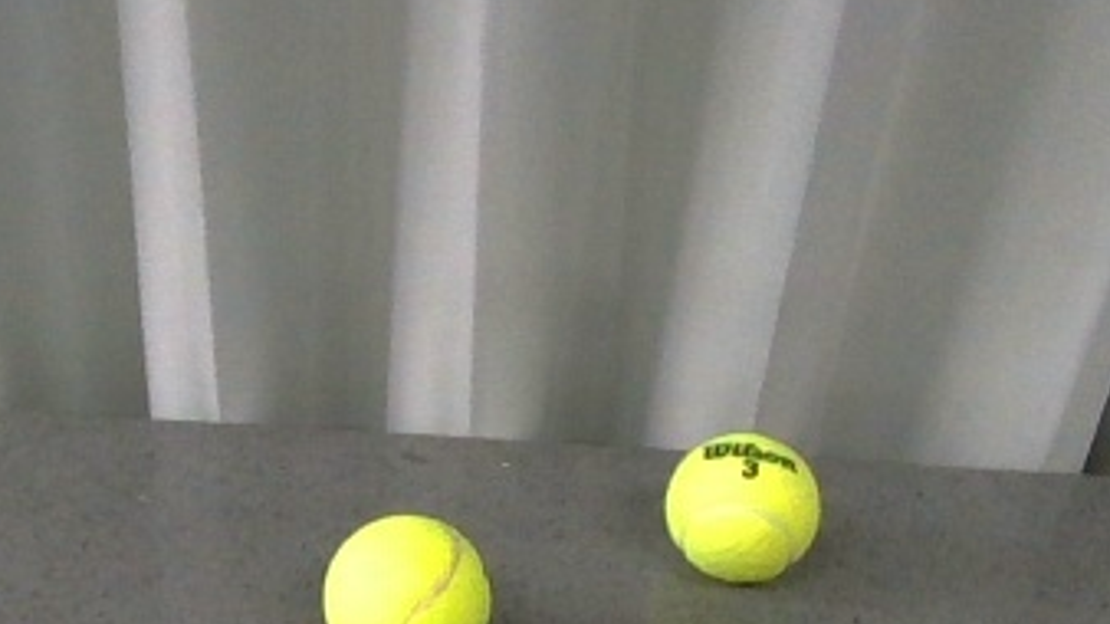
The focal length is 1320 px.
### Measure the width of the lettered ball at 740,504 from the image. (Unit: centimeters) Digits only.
6.5

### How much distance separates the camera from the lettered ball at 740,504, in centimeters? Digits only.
57.0

